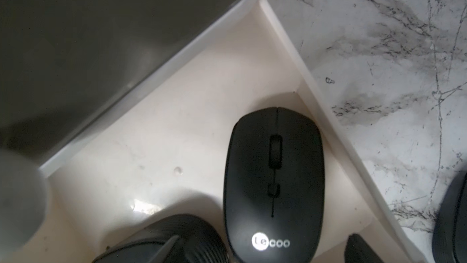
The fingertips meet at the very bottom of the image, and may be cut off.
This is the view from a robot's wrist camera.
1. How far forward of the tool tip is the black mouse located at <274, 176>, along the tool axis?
The black mouse located at <274, 176> lies ahead of the gripper tips, along the gripper axis, by 3.6 centimeters.
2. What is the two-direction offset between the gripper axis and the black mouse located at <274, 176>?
The in-plane displacement between the gripper axis and the black mouse located at <274, 176> amounts to 0.6 centimeters to the right and 1.0 centimeters up.
